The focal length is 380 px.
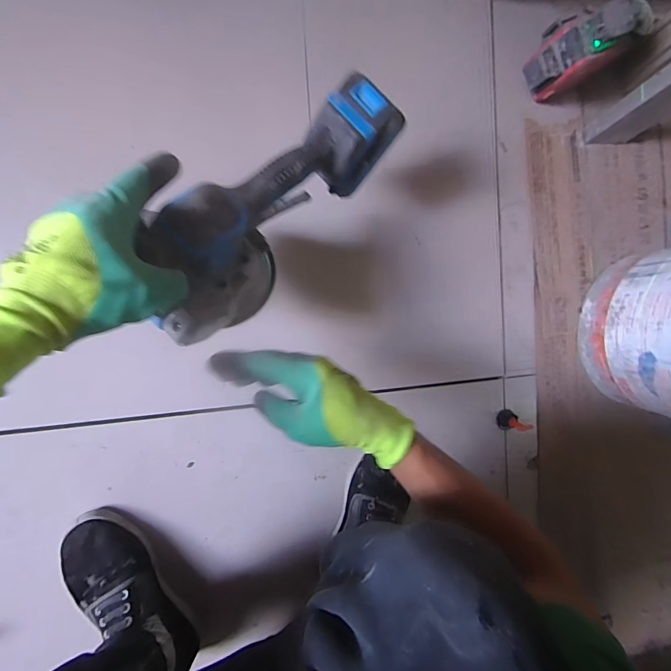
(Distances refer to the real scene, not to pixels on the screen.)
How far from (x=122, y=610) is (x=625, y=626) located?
2.611 ft

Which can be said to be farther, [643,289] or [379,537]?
[643,289]

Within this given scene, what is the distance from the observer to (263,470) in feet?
1.796

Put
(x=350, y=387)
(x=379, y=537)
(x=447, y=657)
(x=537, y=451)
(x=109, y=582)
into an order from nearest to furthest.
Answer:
(x=447, y=657), (x=379, y=537), (x=350, y=387), (x=109, y=582), (x=537, y=451)

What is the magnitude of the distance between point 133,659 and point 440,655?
396mm

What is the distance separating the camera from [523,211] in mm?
605

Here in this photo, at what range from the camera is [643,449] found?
2.198ft

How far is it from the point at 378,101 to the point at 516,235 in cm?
34.4

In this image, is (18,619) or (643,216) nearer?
(18,619)

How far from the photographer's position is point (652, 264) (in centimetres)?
55.9

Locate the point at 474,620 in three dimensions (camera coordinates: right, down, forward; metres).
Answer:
(0.064, 0.131, 0.177)

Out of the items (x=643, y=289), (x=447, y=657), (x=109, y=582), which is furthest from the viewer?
(x=643, y=289)

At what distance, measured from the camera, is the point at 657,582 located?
2.215ft

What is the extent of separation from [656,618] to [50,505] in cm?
99.1

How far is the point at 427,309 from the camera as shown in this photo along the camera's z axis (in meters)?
0.604

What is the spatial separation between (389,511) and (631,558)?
1.624 feet

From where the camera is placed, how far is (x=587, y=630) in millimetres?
277

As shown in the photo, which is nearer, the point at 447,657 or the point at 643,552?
the point at 447,657

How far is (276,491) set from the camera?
55.5cm

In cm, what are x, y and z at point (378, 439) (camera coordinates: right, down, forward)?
(3.9, 9.3, 34.4)

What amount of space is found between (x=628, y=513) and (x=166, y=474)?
0.767m

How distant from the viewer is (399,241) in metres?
0.571

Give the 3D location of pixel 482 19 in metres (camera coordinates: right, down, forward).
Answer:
(0.221, -0.473, 0.576)
